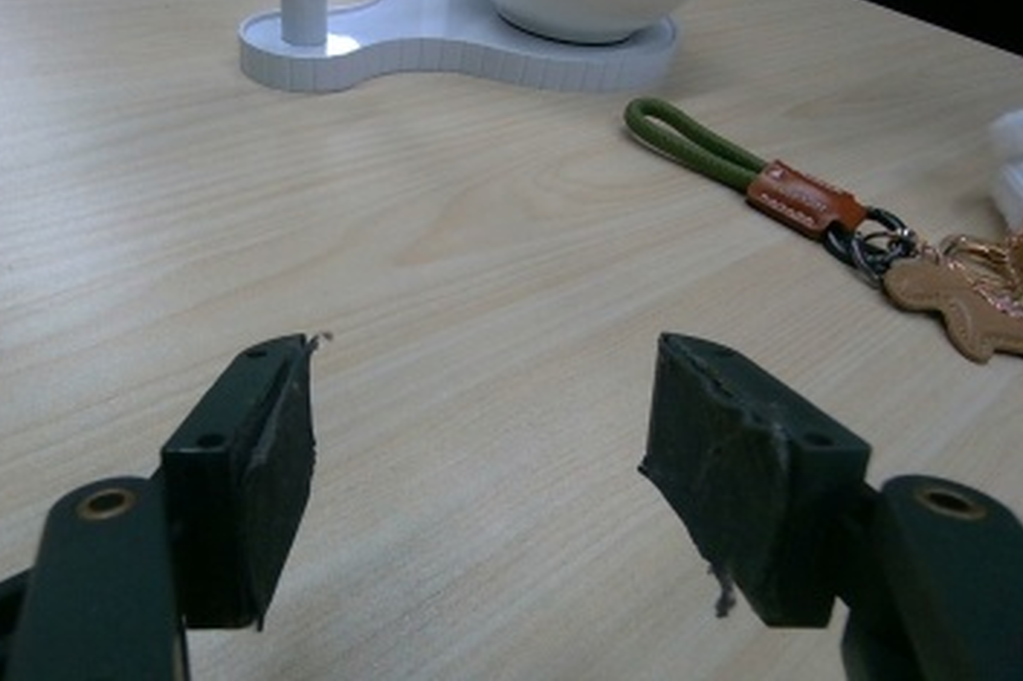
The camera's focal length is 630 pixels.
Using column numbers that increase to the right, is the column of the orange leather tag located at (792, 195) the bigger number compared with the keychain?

No

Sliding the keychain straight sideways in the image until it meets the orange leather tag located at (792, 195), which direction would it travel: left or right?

Left

